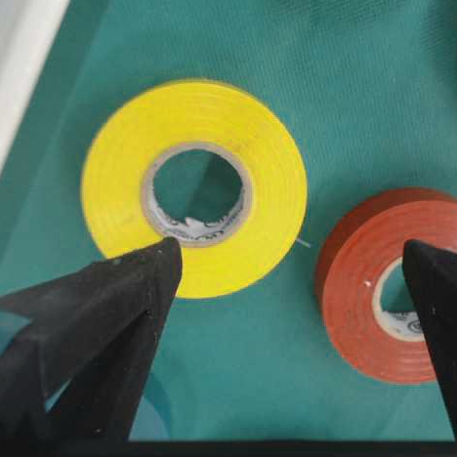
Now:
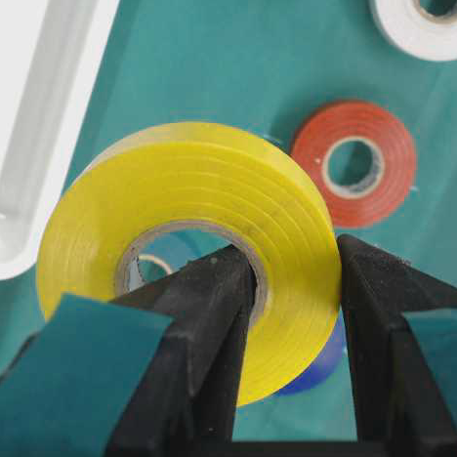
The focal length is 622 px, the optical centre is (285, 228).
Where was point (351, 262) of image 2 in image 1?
on the gripper
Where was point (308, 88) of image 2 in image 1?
[359, 168]
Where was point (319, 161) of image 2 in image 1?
[371, 284]
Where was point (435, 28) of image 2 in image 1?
out of view
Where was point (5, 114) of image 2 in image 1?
out of view
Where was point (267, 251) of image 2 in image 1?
moved
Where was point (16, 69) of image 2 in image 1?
out of view
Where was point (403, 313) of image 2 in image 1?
on the gripper
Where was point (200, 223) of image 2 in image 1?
moved
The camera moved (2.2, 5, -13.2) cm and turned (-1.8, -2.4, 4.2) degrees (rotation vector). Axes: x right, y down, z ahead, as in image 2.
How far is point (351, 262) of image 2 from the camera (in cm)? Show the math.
Match in image 1: it moves with the camera, so can't triangulate
Estimated depth ≈ 13.9 cm
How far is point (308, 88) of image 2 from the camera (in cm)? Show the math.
Match in image 1: (359, 168)
Lens distortion: small
Without the rotation = (359, 168) rotated by (1.8, 2.4, -4.2) degrees = (381, 142)
Shift in x = 381 - 308 = 73 px
Pixels from centre = 381 - 285 = 96 px
Depth = (focal length × move right - pixels from centre × move ahead) / shift = (622 × 2.2 - 96 × (-13.2)) / 73 = (1368.4 - (-1267.2)) / 73 = 2635.6 / 73 = 36.1 cm
